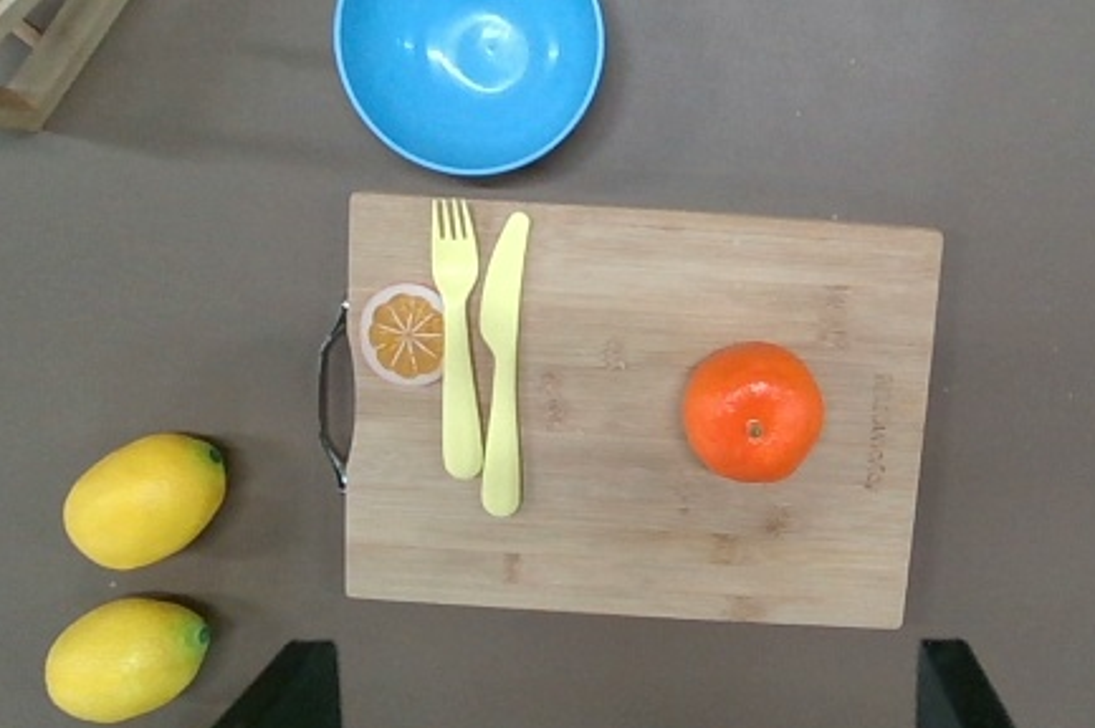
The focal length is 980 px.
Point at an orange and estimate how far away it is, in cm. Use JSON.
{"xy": [754, 405], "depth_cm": 49.6}
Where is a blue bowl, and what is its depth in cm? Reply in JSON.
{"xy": [469, 13], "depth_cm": 52.1}
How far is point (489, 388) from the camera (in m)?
0.550
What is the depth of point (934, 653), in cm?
14.0
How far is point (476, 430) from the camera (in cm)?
55.2
